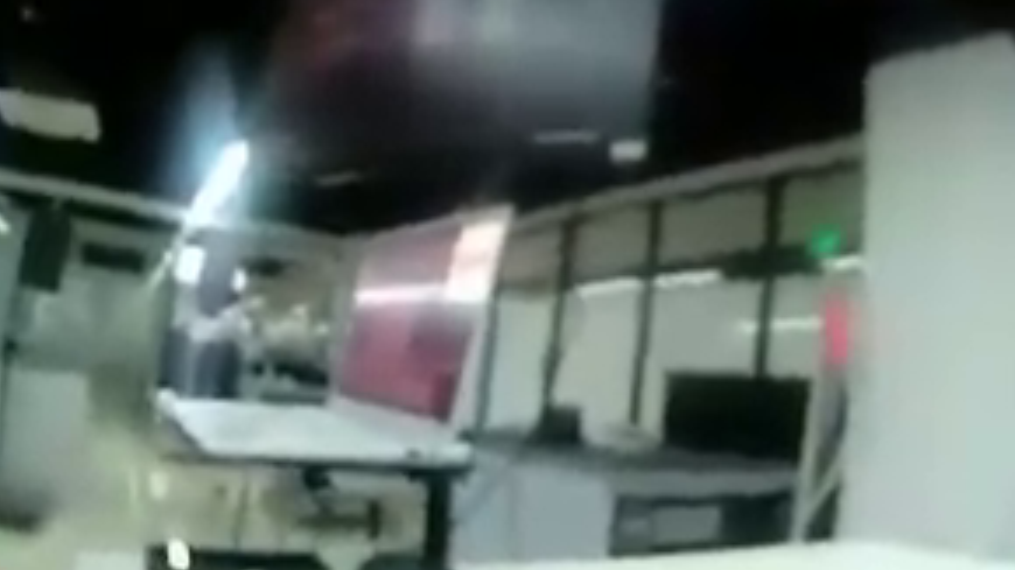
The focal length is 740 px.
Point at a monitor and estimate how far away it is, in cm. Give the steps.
Location: (421, 288)
Edge pixels: (392, 411), (439, 221)
Apparent span = sqrt((439 - 392)^2 + (411 - 221)^2) = 196 px
Actual span: about 22.8 cm
Depth = focal length * actual span / apparent span = 740 * 22.8 / 196 = 86.1 cm
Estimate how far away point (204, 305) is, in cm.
424.4
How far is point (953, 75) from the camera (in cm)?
285.3
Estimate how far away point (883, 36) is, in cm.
300.4
